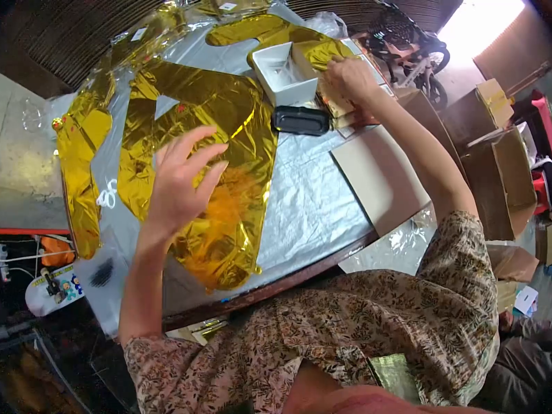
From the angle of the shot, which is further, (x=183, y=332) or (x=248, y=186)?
(x=183, y=332)

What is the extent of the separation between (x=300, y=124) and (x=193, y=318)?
43.9cm

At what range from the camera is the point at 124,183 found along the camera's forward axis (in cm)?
41.2

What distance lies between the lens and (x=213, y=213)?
0.41m

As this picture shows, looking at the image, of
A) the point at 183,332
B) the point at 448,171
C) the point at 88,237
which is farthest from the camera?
the point at 183,332

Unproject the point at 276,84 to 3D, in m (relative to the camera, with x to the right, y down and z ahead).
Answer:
(0.003, -0.242, 0.370)

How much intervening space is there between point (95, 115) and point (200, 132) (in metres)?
0.47

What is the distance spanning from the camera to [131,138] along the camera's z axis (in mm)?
426

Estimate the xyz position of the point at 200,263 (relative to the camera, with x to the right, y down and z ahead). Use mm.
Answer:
(-150, 115, 399)

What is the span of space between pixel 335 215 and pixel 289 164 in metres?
0.13

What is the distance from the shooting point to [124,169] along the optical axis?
0.41 metres

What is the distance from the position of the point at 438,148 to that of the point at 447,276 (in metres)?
0.20

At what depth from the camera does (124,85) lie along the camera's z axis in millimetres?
425

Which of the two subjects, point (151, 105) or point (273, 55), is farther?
point (151, 105)

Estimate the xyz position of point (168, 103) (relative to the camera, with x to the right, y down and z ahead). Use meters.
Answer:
(-0.260, -0.255, 0.428)

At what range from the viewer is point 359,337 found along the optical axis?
8.64 inches

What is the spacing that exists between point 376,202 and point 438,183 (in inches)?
5.33

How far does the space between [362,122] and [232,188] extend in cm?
29.9

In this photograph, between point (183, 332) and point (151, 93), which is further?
point (183, 332)

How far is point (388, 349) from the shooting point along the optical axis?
0.18 m

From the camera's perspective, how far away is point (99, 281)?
1.266 ft

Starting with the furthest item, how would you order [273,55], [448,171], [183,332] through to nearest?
[183,332]
[273,55]
[448,171]

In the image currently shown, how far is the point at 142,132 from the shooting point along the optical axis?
42.6 cm
